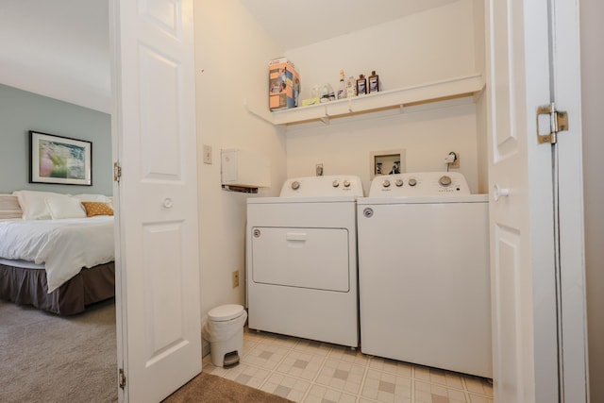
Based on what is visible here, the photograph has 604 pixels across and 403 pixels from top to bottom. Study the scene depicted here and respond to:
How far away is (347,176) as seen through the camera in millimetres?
1937

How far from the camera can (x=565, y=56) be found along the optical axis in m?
0.53

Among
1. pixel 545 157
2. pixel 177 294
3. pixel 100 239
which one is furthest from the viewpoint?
pixel 100 239

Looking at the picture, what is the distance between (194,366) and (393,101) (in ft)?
6.66

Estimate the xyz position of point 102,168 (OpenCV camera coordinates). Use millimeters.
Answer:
(-3443, -570, 4438)

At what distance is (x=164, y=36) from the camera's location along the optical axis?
47.0 inches

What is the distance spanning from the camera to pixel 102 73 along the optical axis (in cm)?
328

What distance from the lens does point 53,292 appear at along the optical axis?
6.70 feet

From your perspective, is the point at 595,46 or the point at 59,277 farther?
the point at 59,277

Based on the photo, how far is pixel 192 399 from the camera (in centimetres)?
115

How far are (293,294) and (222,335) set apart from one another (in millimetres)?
449

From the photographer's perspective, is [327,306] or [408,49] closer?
[327,306]

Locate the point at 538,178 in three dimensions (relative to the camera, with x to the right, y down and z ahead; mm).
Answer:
(501, -48, 545)

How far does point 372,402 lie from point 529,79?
4.23ft

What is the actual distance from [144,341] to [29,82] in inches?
172

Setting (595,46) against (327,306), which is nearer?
(595,46)

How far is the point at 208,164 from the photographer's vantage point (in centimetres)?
154

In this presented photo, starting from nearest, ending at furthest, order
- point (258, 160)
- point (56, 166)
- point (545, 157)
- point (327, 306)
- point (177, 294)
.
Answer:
point (545, 157), point (177, 294), point (327, 306), point (258, 160), point (56, 166)

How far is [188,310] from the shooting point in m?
1.27

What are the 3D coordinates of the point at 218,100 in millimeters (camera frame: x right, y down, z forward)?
(-528, -639, 1627)

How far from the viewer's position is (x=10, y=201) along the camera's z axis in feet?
10.7

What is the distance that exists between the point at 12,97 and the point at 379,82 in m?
4.79

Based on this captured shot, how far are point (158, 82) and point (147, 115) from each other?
175 mm
